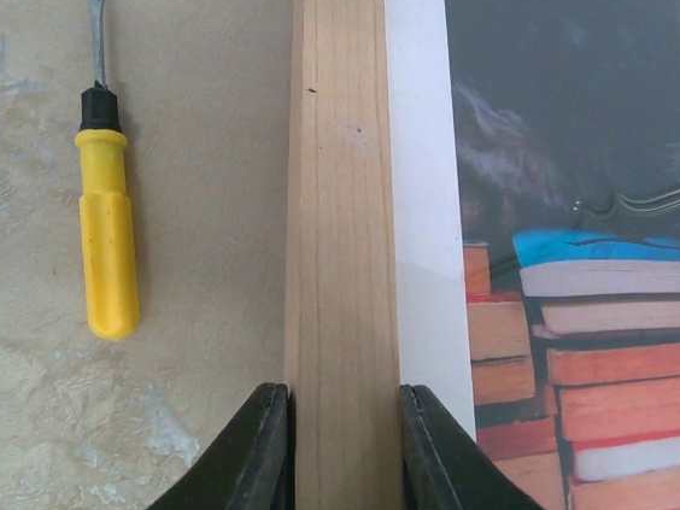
### In three-dimensional space, how far apart are the surface at 162,276 and the surface at 282,146? (in millimetres)
approx. 76 mm

### Tell me which of the surface at 369,379 and the surface at 547,216 sits nearer to the lens.
the surface at 369,379

### How far off is the surface at 528,7 from whoever took this picture? (in millimetres)
approx. 225 mm

### the depth at the surface at 162,276? (in millimetres)
approx. 195 mm

### What's the camera's distance to the surface at 634,403? (in millimetres)
approx. 207 mm

### Work out how far the surface at 282,146 is from the camera's viewpoint. (in millimetres)
approx. 207 mm

### What's the z-distance of the surface at 30,48 from the camera? (in millimetres)
approx. 199 mm

### Distance between the surface at 547,216 and the surface at 528,7 please
(in millimetres)
approx. 103 mm

